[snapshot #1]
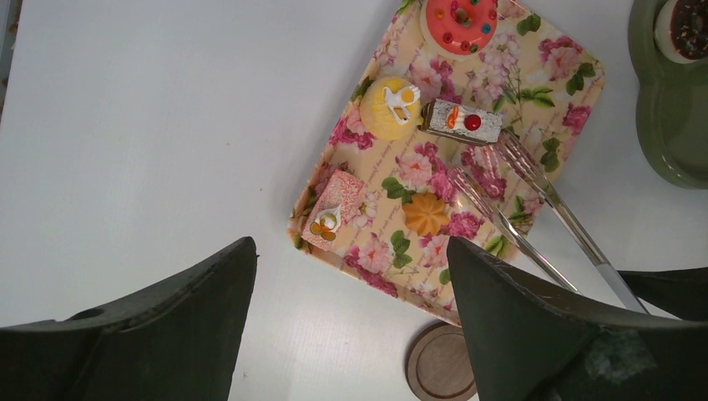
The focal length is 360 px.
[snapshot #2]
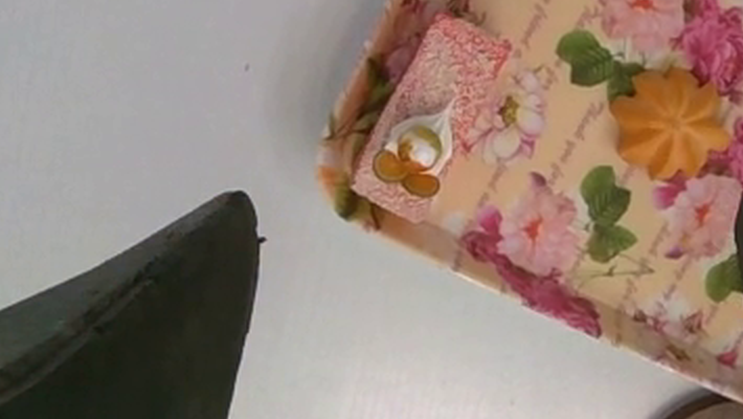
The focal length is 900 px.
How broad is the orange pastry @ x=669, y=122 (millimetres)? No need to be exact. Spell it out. Forty millimetres.
